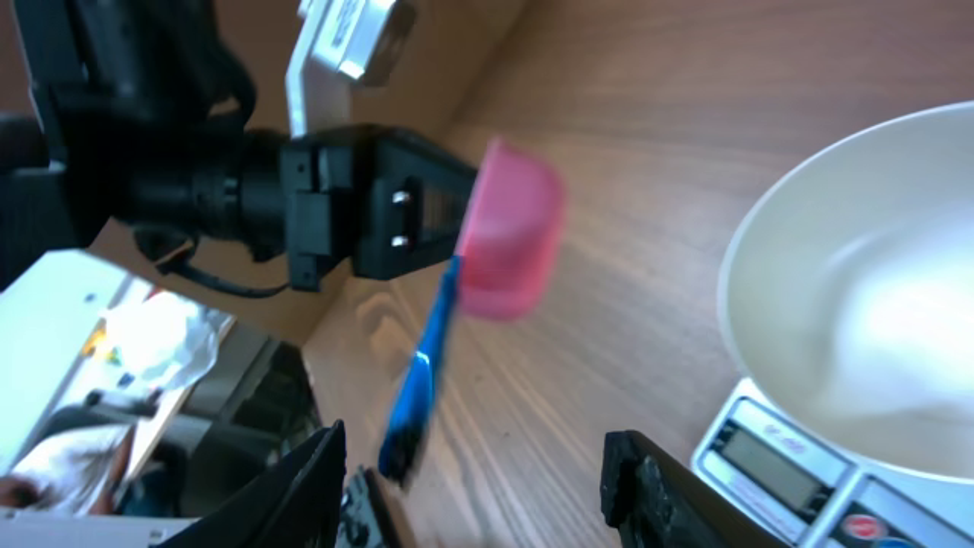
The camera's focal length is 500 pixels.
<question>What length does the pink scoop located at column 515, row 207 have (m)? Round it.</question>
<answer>0.07 m</answer>
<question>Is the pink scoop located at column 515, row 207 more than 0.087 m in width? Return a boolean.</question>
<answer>false</answer>
